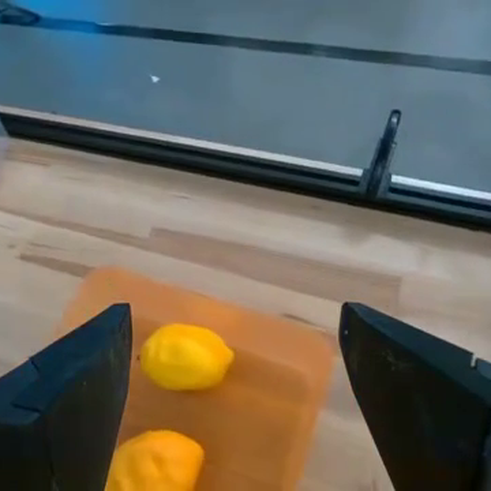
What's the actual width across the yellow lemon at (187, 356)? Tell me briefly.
The yellow lemon at (187, 356) is approximately 45 mm in width.
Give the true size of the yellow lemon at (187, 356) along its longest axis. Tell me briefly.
The actual length of the yellow lemon at (187, 356) is close to 68 mm.
